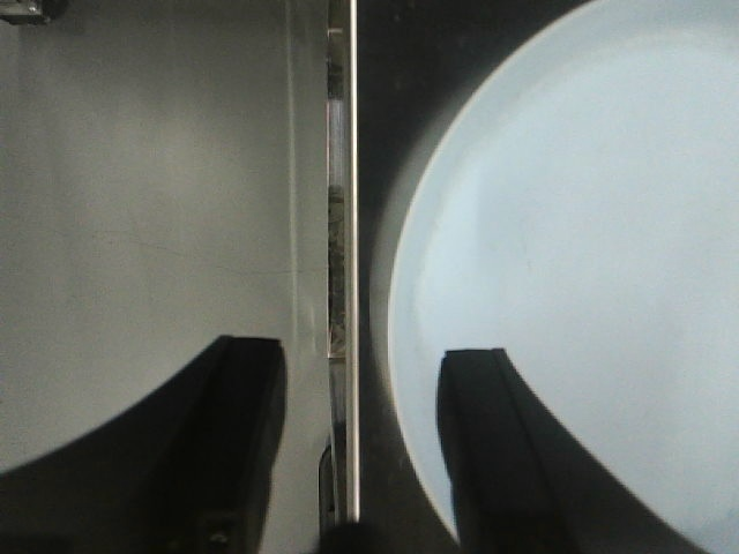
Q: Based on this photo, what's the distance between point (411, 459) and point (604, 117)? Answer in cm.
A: 11.7 centimeters
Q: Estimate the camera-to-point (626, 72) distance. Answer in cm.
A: 17.2 centimeters
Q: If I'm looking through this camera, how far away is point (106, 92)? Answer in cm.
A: 88.4 centimeters
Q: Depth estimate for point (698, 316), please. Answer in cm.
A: 17.9 centimeters
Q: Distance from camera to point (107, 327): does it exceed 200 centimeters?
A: no
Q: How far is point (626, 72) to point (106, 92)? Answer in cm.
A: 87.2 centimeters
